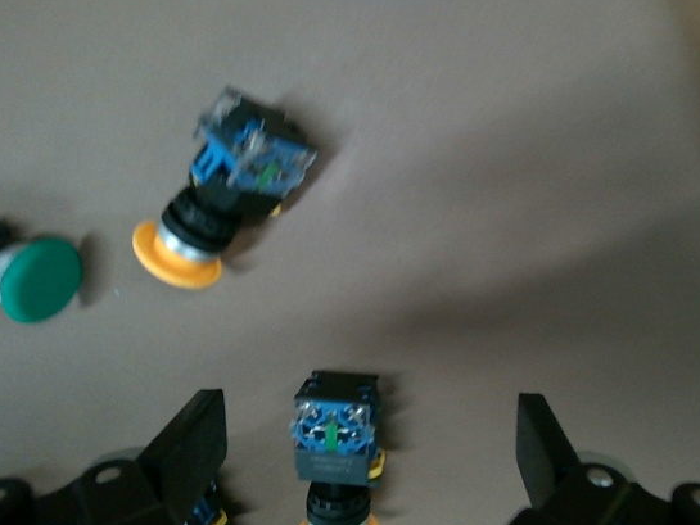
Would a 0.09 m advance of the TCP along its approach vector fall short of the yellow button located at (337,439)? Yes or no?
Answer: No.
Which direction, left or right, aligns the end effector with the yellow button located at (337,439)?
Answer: left
